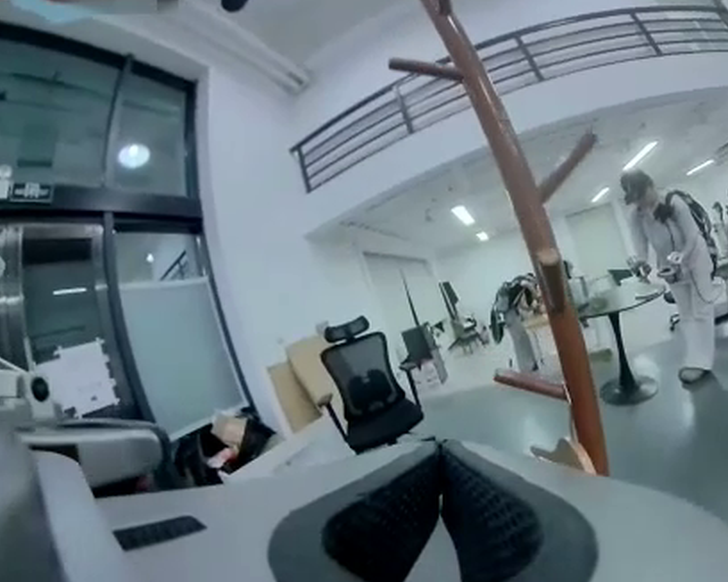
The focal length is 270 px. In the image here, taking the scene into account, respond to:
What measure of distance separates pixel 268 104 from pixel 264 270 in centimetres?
271.9

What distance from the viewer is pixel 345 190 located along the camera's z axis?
134.32 inches

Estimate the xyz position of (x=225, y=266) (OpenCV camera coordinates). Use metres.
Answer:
(-1.387, -0.244, 2.712)

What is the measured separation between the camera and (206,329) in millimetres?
2687

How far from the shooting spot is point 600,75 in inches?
69.17

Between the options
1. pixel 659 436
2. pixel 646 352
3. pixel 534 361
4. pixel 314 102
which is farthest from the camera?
pixel 314 102

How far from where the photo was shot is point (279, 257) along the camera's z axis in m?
3.280

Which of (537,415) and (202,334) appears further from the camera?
(202,334)

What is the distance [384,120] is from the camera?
3218mm

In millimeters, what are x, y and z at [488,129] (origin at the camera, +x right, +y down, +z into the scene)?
(122, -176, 245)

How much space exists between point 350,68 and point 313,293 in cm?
334.3

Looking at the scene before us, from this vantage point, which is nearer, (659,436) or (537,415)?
(659,436)

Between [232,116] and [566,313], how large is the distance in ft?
13.842

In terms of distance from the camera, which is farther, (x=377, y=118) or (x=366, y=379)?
(x=377, y=118)

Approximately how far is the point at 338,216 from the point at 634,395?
143.26 inches

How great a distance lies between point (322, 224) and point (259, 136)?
5.014ft

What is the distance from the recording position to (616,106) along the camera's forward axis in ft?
5.677

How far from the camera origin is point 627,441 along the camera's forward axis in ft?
3.142

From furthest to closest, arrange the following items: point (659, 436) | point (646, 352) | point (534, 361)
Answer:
point (534, 361), point (646, 352), point (659, 436)

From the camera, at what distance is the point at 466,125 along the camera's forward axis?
260.1 centimetres

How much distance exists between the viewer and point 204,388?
245.4 centimetres

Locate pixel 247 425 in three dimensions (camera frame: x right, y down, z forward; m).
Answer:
(-0.930, 0.993, 1.946)

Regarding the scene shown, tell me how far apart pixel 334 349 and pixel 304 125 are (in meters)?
3.497
